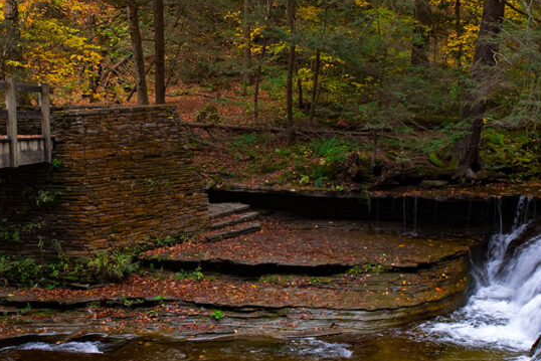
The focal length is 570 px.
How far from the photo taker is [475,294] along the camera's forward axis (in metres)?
11.2

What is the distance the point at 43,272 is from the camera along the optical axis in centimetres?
1132

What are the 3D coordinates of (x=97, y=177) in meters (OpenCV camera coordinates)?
(-3.57, -0.06, 11.67)

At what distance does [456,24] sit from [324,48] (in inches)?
229

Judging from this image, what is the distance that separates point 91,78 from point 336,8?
25.1 feet

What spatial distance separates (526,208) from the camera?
1315cm

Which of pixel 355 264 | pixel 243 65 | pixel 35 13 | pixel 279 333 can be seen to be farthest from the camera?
pixel 243 65

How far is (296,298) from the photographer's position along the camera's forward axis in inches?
406

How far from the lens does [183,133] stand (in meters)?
13.1

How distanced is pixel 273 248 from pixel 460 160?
19.7 ft

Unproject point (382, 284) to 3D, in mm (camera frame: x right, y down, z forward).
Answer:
(2114, 1951, 10802)

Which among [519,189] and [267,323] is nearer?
[267,323]

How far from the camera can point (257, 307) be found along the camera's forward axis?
32.8 feet

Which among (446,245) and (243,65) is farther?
(243,65)

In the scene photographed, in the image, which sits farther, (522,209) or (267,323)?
(522,209)

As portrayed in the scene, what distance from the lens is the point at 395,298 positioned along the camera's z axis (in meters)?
10.2

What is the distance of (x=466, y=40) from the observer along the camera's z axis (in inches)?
659

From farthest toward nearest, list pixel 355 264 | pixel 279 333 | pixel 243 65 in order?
1. pixel 243 65
2. pixel 355 264
3. pixel 279 333

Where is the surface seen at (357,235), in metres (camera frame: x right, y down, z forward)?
(2.07, 1.32, 13.63)

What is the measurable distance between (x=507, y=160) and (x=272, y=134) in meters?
6.73

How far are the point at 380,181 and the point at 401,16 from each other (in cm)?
592

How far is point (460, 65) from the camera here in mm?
16158

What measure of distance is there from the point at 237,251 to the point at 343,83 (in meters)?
6.73
